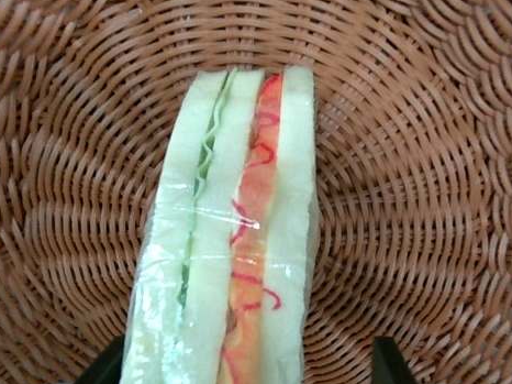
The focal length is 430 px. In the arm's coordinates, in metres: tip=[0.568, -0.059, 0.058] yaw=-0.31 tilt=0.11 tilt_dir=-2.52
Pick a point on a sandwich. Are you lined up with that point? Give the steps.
Sandwich: pixel (231, 270)
Going straight down, the gripper lands at: (269, 295)
Gap right in the image: about -0.003 m
Gap up in the image: about 0.044 m
Image right, in the arm's axes = (cos(yaw), sin(yaw)) = (cos(-0.31), sin(-0.31)) = (0.952, -0.305)
Image up, in the arm's axes = (-sin(yaw), cos(yaw)) = (0.305, 0.952)
Move = gap right * image right + gap up * image up = -0.003 * (0.952, -0.305) + 0.044 * (0.305, 0.952) = (0.011, 0.043) m
New position = tip + move = (0.568, -0.059) + (0.011, 0.043) = (0.579, -0.016) m
Distance to move = sqrt(0.011^2 + 0.043^2) = 0.044 m
Lined up (within 0.02 m)? 0.044 >= 0.02, so no
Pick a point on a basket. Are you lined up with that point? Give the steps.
Basket: pixel (485, 215)
Going straight down, the gripper lands at: (269, 295)
Gap right in the image: about 0.097 m
Gap up in the image: about 0.041 m
Image right, in the arm's axes = (cos(yaw), sin(yaw)) = (cos(-0.31), sin(-0.31)) = (0.952, -0.305)
Image up, in the arm's axes = (-sin(yaw), cos(yaw)) = (0.305, 0.952)
Move = gap right * image right + gap up * image up = 0.097 * (0.952, -0.305) + 0.041 * (0.305, 0.952) = (0.105, 0.009) m
New position = tip + move = (0.568, -0.059) + (0.105, 0.009) = (0.673, -0.050) m
Distance to move = sqrt(0.105^2 + 0.009^2) = 0.105 m
Lined up (within 0.02 m)? 0.105 >= 0.02, so no
